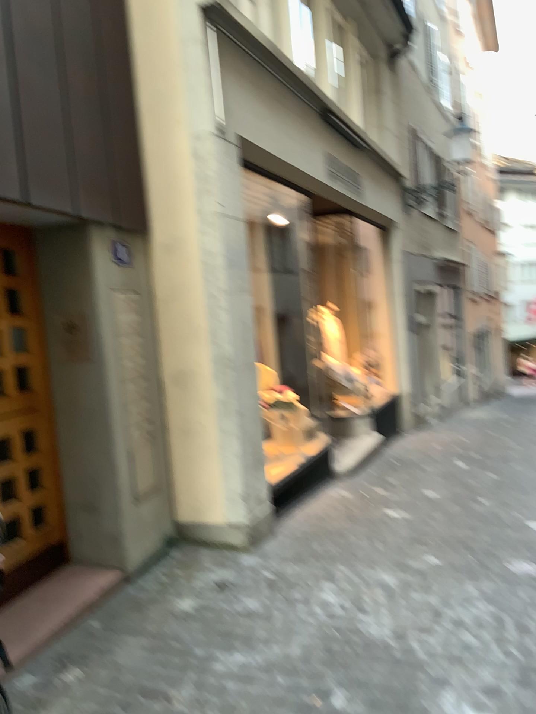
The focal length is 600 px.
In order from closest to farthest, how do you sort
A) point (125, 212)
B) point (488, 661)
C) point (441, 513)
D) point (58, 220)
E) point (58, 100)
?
1. point (488, 661)
2. point (58, 100)
3. point (58, 220)
4. point (125, 212)
5. point (441, 513)

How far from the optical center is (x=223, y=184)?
403cm

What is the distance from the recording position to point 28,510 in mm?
3504

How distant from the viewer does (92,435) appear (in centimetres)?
369

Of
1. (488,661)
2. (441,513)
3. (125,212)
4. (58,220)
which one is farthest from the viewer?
(441,513)

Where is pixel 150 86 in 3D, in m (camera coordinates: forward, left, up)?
(4.07, 0.80, 1.83)

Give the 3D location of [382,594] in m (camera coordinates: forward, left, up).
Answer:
(3.41, -0.65, -1.36)

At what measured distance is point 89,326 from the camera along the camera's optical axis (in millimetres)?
3635

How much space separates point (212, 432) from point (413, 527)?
5.61 feet

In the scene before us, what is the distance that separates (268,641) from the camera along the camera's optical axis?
292cm

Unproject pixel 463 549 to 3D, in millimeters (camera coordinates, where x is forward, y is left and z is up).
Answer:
(4051, -1316, -1319)

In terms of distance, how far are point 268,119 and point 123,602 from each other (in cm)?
362

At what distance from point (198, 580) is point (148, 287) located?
1956 mm

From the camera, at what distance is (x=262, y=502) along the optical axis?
4.29 m

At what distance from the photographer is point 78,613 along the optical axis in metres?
3.22

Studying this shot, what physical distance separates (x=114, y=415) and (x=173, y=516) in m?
1.03

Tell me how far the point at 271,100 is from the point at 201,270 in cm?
169

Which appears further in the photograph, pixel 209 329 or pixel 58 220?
pixel 209 329

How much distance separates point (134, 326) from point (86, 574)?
5.16ft

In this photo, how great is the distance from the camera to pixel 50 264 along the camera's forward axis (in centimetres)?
368

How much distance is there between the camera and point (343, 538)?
4.34 m

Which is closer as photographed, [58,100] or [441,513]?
[58,100]

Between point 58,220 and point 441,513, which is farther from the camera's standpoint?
point 441,513
